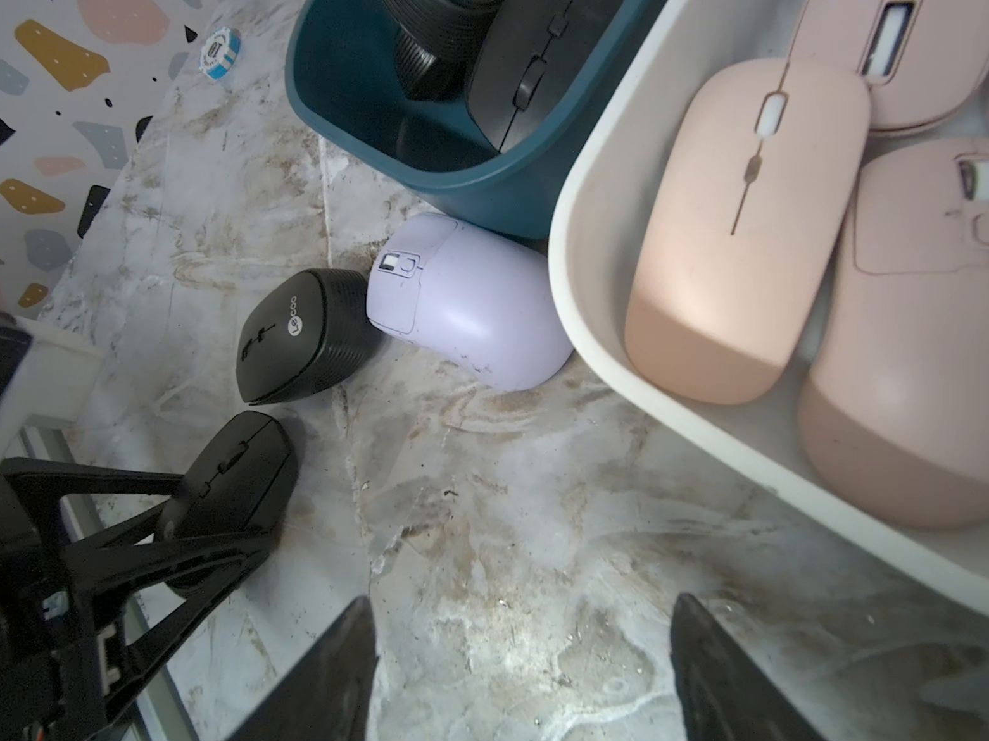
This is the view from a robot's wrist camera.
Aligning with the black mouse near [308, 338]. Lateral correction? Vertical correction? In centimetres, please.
10.7 cm to the left, then 1.1 cm up
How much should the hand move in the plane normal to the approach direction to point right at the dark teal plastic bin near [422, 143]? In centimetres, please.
6.0 cm to the left, then 9.1 cm up
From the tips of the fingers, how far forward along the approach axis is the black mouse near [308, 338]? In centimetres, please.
13.1 cm
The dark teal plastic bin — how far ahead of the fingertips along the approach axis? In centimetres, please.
20.6 cm
